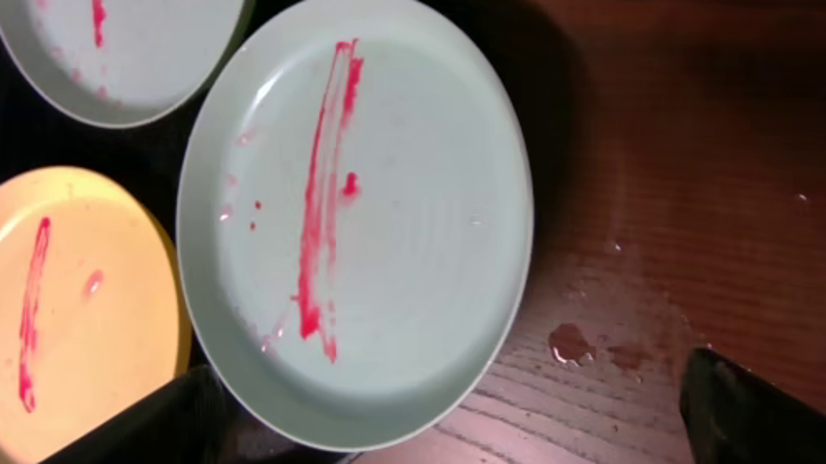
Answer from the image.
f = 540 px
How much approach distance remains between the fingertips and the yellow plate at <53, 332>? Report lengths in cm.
16.9 centimetres ahead.
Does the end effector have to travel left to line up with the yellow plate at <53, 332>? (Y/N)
Y
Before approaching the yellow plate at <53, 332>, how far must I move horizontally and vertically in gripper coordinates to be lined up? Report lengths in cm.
The gripper should go 21.7 centimetres left and 11.8 centimetres down.
